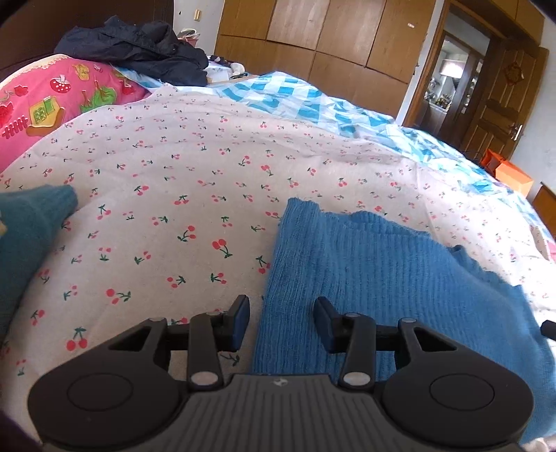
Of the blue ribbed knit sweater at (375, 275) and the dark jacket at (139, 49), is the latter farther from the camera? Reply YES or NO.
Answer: YES
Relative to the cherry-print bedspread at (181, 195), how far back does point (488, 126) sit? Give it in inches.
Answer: Just about 63.8 inches.
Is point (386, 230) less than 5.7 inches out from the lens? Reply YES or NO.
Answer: NO
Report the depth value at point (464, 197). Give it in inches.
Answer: Its depth is about 15.0 inches.
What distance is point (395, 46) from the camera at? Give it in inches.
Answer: About 58.4 inches from the camera.
